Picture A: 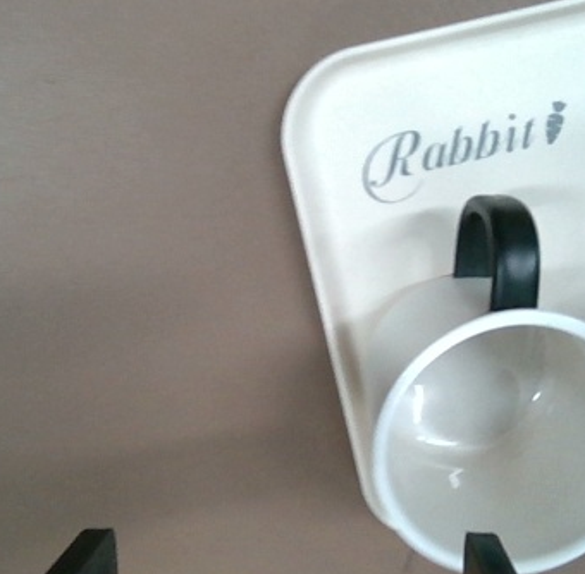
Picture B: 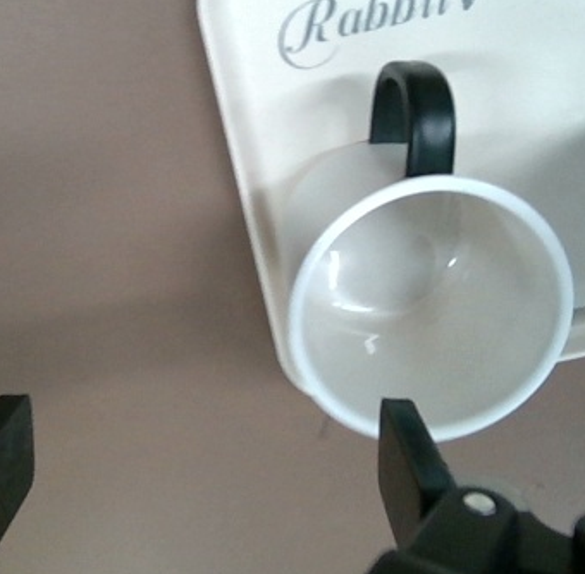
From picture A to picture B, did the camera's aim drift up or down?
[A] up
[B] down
[B] down
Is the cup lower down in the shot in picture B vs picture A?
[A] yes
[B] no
[B] no
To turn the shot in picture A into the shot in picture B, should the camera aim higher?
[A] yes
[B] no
[B] no
